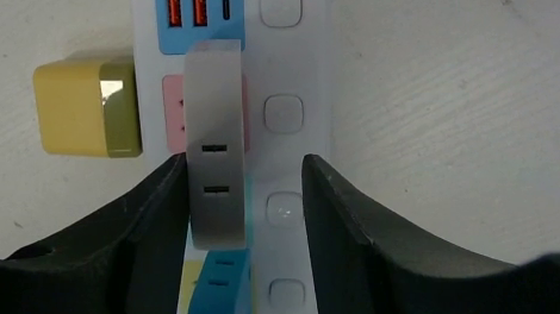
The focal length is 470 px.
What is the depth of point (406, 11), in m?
0.20
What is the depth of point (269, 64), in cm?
17.7
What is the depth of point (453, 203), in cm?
22.2
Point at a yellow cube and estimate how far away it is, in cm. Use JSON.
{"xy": [86, 96], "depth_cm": 19.1}
